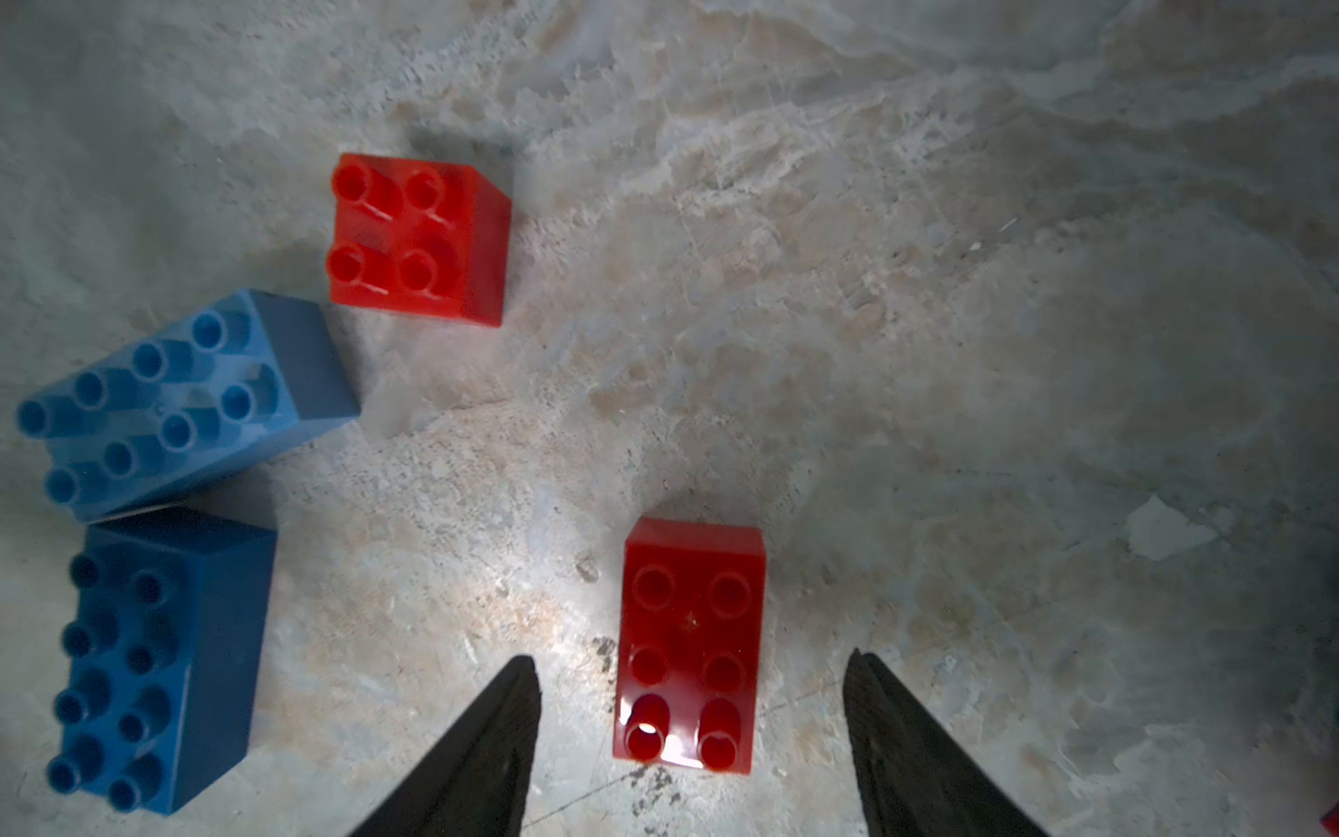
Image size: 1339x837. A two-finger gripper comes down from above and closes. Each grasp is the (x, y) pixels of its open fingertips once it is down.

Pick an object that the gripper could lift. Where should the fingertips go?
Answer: [[331, 239], [543, 265]]

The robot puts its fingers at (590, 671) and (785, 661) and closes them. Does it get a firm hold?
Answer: Yes

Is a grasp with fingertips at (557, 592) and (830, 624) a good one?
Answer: Yes

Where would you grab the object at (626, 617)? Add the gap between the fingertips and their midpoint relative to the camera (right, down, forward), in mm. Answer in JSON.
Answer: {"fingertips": [[586, 614], [798, 637]], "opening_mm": 54, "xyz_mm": [3, 50, 119]}

